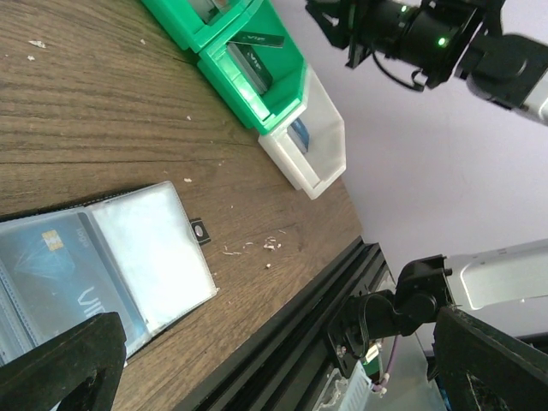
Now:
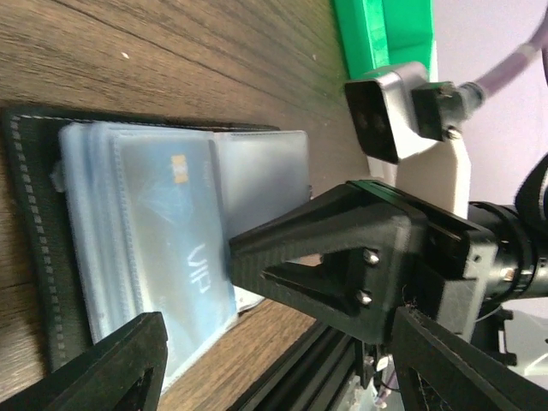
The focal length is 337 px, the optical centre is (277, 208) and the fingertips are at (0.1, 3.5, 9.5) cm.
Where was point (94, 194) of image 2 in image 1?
out of view
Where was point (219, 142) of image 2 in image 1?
[91, 212]
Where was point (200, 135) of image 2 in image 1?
[69, 212]
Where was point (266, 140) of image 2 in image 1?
[138, 197]
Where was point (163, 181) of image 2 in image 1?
[38, 252]
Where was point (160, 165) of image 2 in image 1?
[32, 242]
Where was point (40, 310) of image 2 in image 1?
out of view
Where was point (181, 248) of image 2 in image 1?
[69, 294]
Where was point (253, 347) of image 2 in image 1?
[184, 360]
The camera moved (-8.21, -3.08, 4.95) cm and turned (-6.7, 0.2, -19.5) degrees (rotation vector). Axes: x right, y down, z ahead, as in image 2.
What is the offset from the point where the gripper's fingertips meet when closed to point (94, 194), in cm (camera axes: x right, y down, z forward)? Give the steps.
Same point in image 1: out of view, so can't triangulate
Depth ≈ 10.2 cm
Right of the camera = (x - centre x) * depth / focal length = (94 - 277) * 10.2 / 337 = -5.5 cm
Down from the camera = (y - centre y) * depth / focal length = (194 - 208) * 10.2 / 337 = -0.4 cm
From the fingertips = (right, down, depth) - fingertips = (-5.5, -0.4, 10.2) - (0.1, 3.5, 9.5) = (-5.6, -3.9, 0.7) cm
Between the fingers? no
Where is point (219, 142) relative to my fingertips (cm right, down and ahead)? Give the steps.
Same point in image 1: (91, 212)
Lens distortion: small
Corrected for the turn = (91, 212) rotated by (6.7, -0.2, 19.5) degrees = (103, 109)
Shift in x = 103 - 219 = -116 px
Pixels from centre = 103 - 277 = -174 px
Depth = (focal length * move right - pixels from centre * move ahead) / shift = (337 * (-8.21) - (-174) * 4.95) / (-116) = (-2766.77 - (-861.3)) / (-116) = -1905.47 / (-116) = 16.4 cm
Right of the camera = (x - centre x) * depth / focal length = (219 - 277) * 16.4 / 337 = -2.8 cm
Down from the camera = (y - centre y) * depth / focal length = (142 - 208) * 16.4 / 337 = -3.2 cm
From the fingertips = (right, down, depth) - fingertips = (-2.8, -3.2, 16.4) - (0.1, 3.5, 9.5) = (-2.9, -6.7, 6.9) cm
Between the fingers? no
